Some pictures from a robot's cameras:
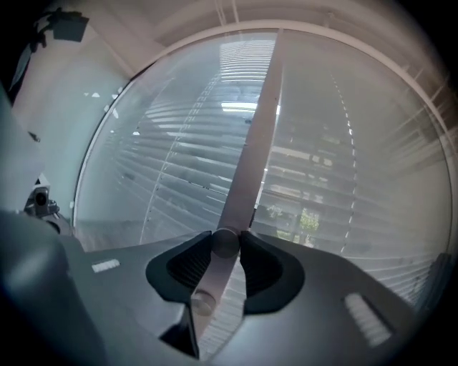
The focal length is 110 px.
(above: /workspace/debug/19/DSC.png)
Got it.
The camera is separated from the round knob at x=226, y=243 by 9.5 centimetres.
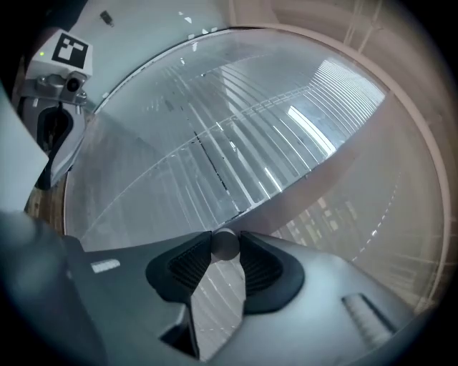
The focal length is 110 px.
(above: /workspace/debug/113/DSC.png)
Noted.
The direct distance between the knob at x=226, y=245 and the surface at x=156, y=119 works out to 32.1 centimetres.
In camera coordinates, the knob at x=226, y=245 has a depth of 9.7 centimetres.
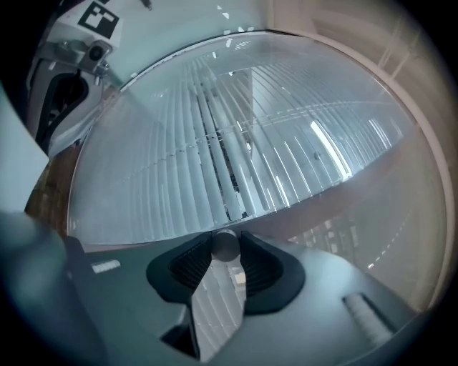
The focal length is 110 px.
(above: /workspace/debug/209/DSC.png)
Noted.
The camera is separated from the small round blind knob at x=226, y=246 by 9.5 centimetres.
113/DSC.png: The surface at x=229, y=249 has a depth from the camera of 9.7 centimetres.
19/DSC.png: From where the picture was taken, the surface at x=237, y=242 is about 9.4 centimetres away.
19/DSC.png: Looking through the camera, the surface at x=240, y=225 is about 10.0 centimetres away.
